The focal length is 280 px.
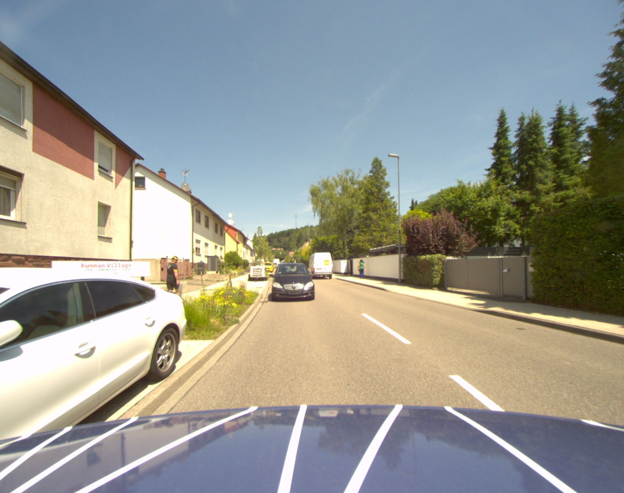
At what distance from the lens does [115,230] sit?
12.9 m

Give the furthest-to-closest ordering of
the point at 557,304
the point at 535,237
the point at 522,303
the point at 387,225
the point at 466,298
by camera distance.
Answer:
the point at 387,225 → the point at 466,298 → the point at 522,303 → the point at 535,237 → the point at 557,304

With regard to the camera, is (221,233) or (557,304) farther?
(221,233)

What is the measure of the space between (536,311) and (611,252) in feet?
7.88

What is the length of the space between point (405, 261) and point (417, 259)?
4.20 ft

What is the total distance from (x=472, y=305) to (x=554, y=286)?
2522mm

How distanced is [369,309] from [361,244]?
18.4 meters

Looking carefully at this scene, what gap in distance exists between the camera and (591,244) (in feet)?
23.7

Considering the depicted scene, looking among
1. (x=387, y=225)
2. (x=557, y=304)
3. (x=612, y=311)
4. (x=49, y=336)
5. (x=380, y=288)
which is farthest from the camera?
(x=387, y=225)

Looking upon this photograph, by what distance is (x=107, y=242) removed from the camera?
12197 millimetres

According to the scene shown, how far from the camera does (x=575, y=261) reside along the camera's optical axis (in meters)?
7.43

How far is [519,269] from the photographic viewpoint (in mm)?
9965

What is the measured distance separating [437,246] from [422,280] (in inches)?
92.0

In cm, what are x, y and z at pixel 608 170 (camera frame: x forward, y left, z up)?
(896, -896, 227)

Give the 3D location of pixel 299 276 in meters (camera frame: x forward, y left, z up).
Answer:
(11.89, 0.55, -1.28)

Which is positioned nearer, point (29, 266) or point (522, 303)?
point (29, 266)

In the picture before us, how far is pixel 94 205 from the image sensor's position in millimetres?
11436

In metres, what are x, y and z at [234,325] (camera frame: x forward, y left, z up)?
(6.83, 1.93, -1.97)

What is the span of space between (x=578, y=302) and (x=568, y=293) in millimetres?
320

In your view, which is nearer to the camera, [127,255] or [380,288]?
[127,255]

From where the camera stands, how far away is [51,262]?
918 cm

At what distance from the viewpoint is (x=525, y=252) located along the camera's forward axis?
62.1 feet

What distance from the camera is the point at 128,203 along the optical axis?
14052mm
